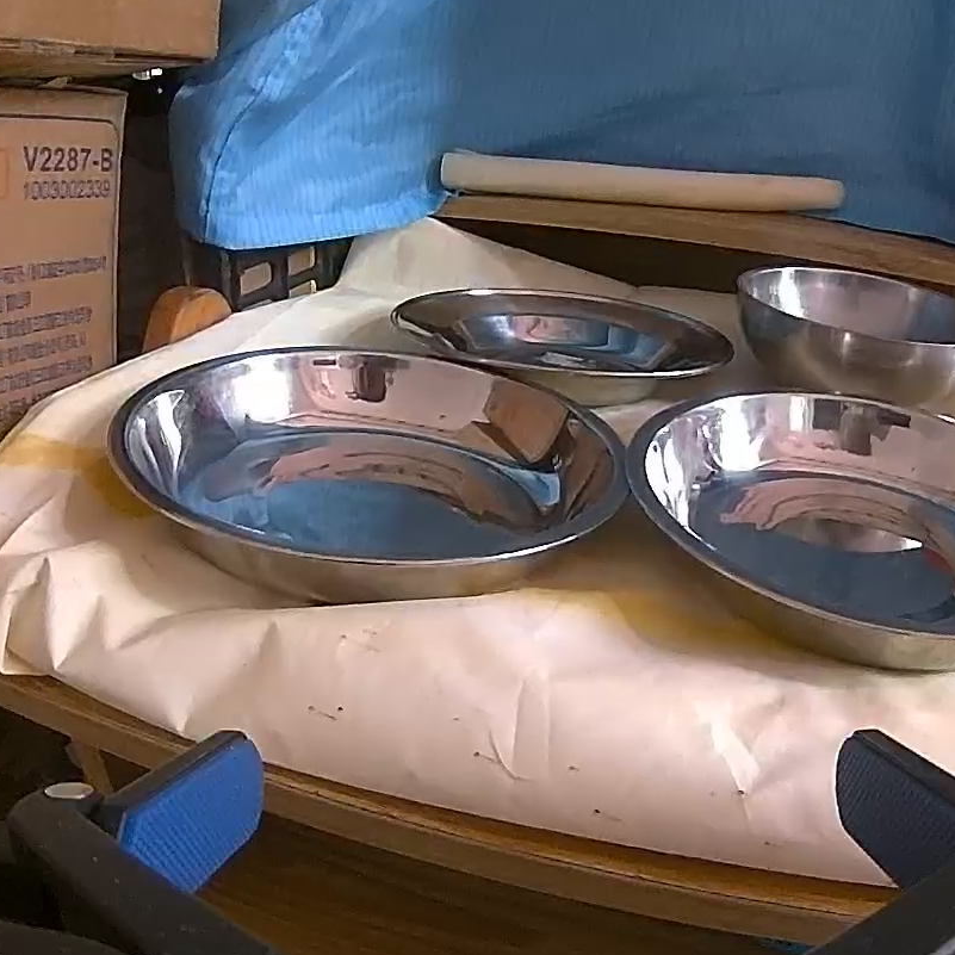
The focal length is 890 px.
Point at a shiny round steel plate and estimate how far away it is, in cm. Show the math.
Location: (489, 324)
Opposite edges: (394, 321), (718, 368)
Span in pixels = √((718 - 394)² + (368 - 321)²) = 327 px
True span ≈ 15.4 cm
Distance = focal length × true span / span in pixels = 890 × 15.4 / 327 = 41.9 cm
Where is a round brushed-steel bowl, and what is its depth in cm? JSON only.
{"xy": [826, 329], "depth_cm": 36.1}
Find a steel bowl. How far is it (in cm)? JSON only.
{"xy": [880, 534], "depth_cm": 29.4}
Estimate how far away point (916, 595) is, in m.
0.262
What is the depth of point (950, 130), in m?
0.463
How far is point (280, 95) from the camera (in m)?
0.354
